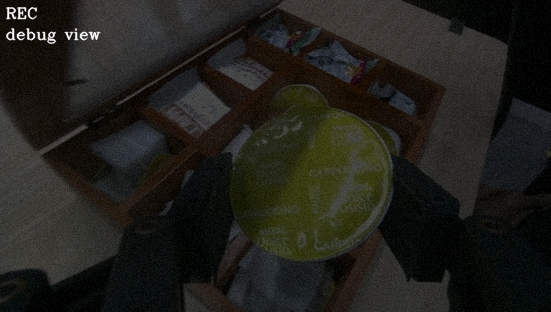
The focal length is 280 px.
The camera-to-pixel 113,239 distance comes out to 19.9 centimetres.
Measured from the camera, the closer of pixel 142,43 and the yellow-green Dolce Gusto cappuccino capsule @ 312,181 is the yellow-green Dolce Gusto cappuccino capsule @ 312,181.
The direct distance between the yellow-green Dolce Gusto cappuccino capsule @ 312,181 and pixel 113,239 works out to 18.1 centimetres.
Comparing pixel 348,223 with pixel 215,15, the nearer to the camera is pixel 348,223.
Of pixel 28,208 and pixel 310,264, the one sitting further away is pixel 28,208.
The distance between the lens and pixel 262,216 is 8.1 centimetres.
